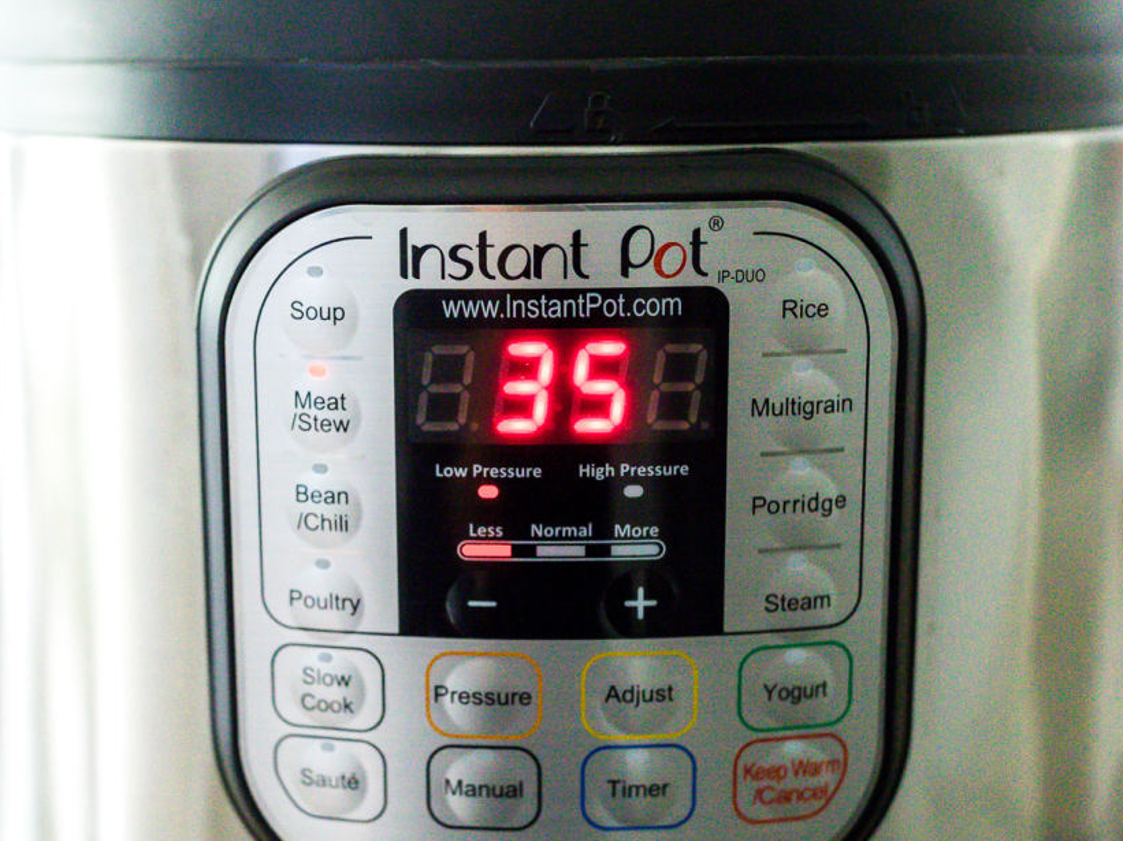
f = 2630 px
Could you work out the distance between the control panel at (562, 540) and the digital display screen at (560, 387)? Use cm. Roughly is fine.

~3 centimeters

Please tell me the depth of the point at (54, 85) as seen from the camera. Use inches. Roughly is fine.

~20 inches

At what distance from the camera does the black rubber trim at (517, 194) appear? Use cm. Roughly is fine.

~49 centimeters

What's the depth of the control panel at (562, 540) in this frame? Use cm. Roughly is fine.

~50 centimeters

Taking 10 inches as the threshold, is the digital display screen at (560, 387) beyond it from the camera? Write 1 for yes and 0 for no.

1

